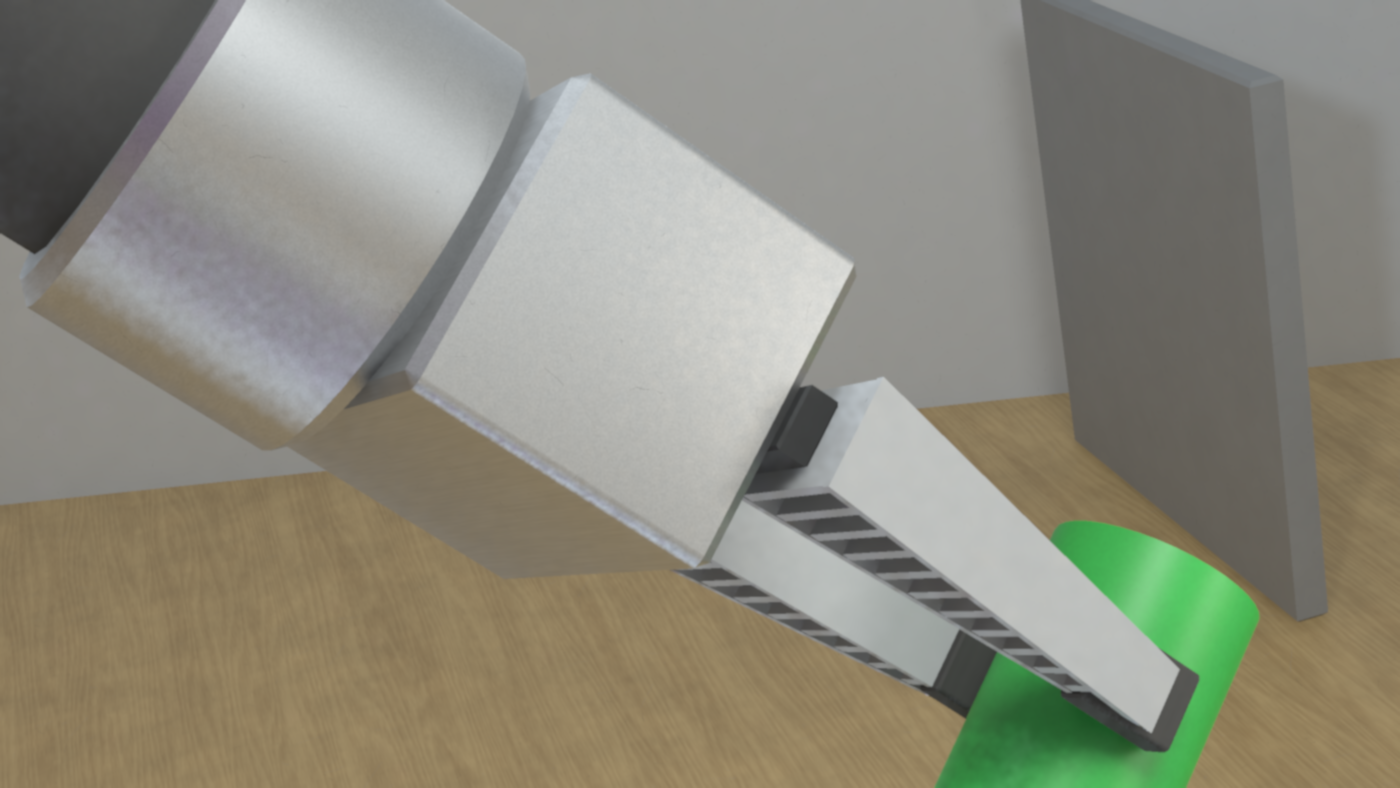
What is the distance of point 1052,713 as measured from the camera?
1.330ft

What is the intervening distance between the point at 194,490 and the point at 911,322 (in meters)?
0.879

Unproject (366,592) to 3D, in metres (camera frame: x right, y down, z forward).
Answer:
(-0.348, 0.207, 2.507)

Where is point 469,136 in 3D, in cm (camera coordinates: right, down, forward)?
(-3.3, -3.7, 34.7)

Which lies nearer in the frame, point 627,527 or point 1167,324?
point 627,527

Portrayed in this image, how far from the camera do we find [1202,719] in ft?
1.354

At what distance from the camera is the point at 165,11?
1.103 ft

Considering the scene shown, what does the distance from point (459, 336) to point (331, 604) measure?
219.8 centimetres

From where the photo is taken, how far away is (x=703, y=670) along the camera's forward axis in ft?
7.290

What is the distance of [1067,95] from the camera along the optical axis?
2.315 meters

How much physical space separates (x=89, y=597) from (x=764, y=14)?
96.7 cm

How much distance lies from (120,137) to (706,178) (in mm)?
84

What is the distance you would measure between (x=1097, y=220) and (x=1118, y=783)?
77.19 inches

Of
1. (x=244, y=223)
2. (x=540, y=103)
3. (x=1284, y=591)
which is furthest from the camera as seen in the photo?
(x=1284, y=591)

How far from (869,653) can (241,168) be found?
16.6 cm

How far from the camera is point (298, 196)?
1.100ft

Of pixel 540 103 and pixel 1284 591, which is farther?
pixel 1284 591

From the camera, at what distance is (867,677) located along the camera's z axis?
2.157 meters

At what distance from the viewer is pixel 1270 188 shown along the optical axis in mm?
1965

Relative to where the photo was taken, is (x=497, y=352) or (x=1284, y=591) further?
(x=1284, y=591)

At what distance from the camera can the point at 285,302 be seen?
34.0cm

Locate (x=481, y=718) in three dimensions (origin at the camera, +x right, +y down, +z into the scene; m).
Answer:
(-0.201, 0.299, 2.210)

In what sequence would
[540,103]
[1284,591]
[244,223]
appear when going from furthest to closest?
1. [1284,591]
2. [540,103]
3. [244,223]
